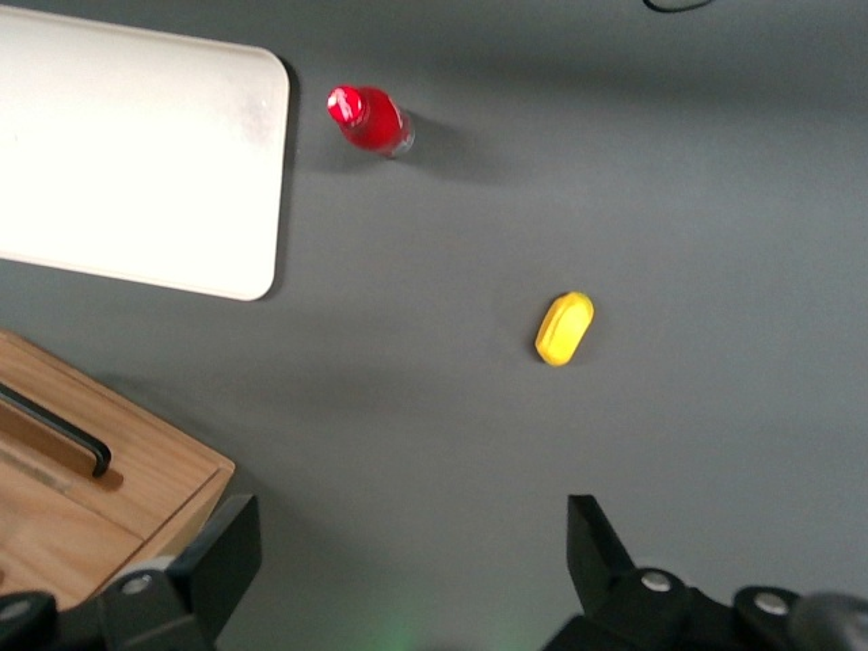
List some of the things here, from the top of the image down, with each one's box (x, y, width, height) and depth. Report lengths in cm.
- white tray: [0, 7, 289, 293]; 56.5 cm
- red bottle: [327, 85, 88, 72]; 38.9 cm
- wooden drawer box: [0, 331, 235, 277]; 45.6 cm

